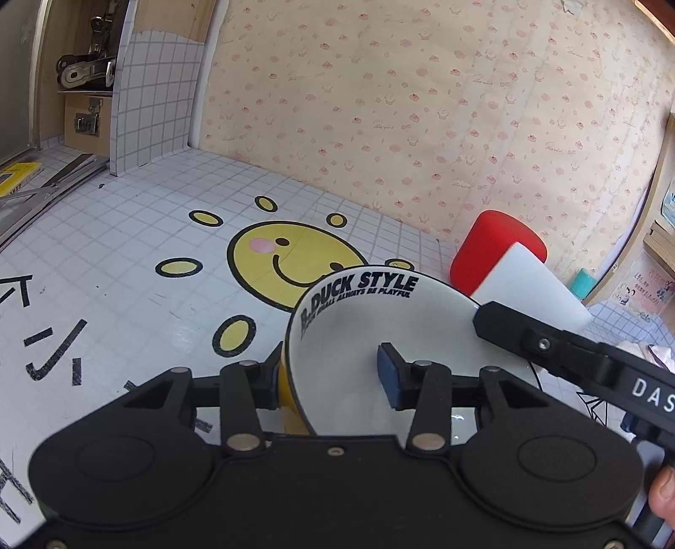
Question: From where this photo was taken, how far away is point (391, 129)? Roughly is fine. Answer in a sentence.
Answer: It's roughly 32cm from the lens.

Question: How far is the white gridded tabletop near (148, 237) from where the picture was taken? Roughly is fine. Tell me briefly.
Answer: 21cm from the camera.

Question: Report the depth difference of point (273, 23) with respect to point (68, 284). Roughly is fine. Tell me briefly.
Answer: 12cm, approximately.

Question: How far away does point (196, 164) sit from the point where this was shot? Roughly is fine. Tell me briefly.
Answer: Somewhere near 34cm.

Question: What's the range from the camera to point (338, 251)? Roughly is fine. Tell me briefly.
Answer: Somewhere near 28cm.

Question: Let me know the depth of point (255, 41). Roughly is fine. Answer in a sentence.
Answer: I'd estimate 28cm.

